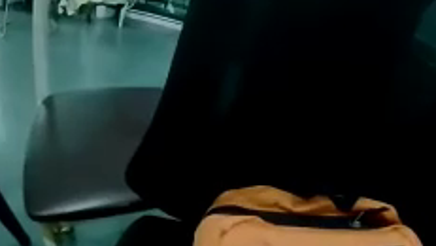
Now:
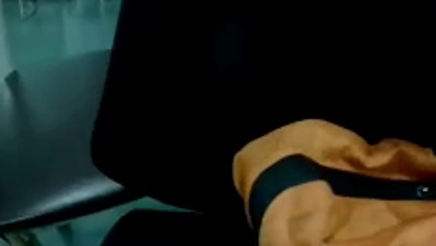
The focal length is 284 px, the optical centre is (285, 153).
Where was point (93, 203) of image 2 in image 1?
[117, 208]
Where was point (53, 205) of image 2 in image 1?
[85, 205]
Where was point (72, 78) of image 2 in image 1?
[100, 107]
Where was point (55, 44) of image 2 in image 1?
[72, 63]
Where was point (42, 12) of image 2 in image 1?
[62, 31]
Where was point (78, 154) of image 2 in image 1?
[105, 170]
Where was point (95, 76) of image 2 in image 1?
[118, 108]
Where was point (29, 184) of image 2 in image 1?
[66, 188]
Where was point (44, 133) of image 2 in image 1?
[77, 150]
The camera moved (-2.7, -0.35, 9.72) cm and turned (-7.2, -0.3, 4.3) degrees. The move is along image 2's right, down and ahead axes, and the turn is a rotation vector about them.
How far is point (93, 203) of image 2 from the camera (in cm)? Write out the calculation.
Same point in image 1: (117, 208)
Lens distortion: too large to triangulate
Depth ≈ 23.4 cm
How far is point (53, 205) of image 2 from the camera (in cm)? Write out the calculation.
Same point in image 1: (85, 205)
Lens distortion: too large to triangulate
Depth ≈ 21.9 cm
